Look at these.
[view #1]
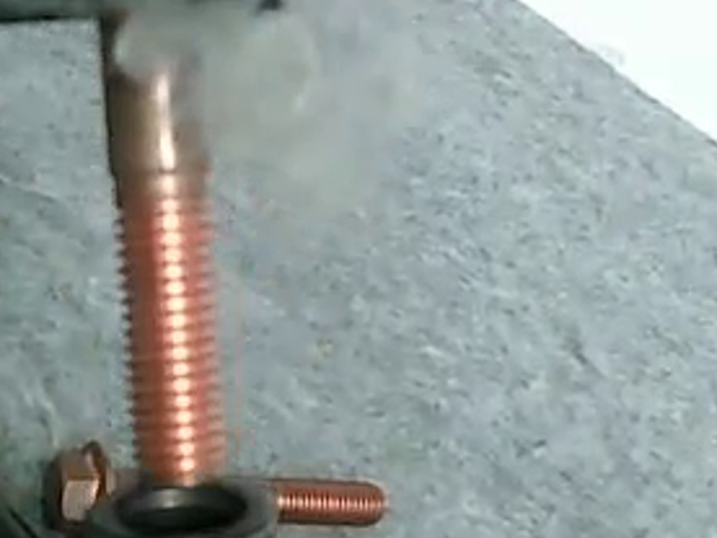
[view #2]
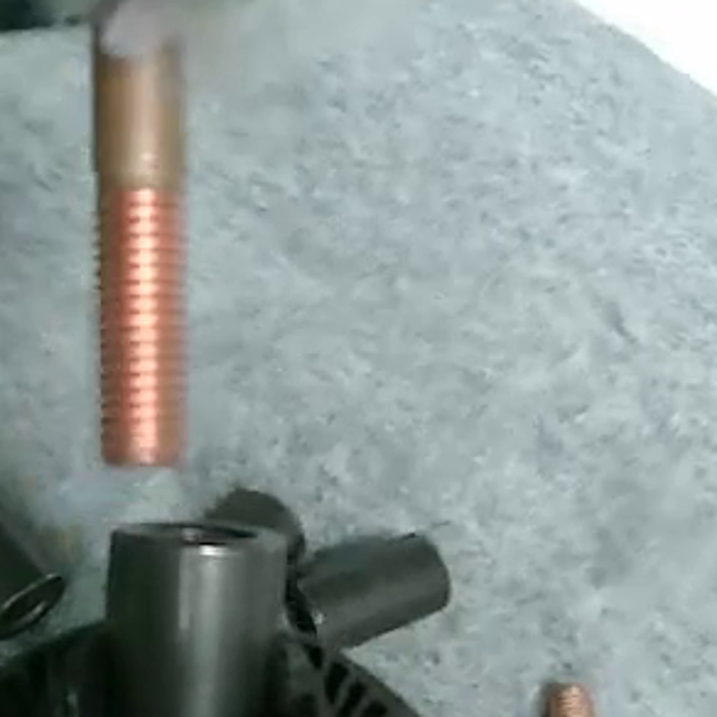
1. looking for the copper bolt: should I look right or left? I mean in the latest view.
left
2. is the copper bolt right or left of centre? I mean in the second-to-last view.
left
